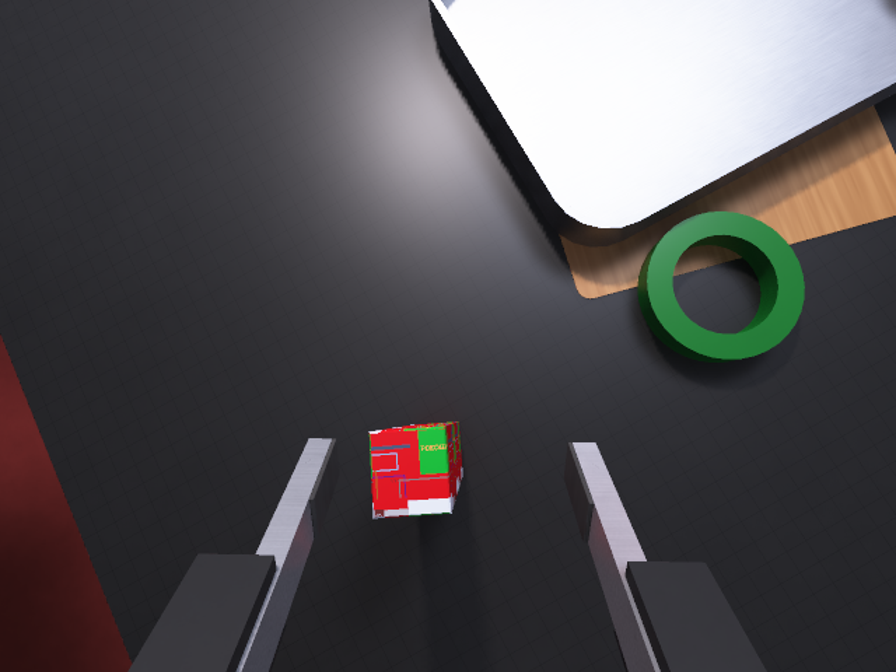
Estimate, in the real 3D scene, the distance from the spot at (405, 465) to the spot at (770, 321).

30cm

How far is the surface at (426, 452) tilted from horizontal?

0 deg

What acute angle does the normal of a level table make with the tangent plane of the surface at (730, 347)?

90 deg

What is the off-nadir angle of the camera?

9 deg

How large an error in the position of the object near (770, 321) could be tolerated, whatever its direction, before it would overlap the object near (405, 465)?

17cm

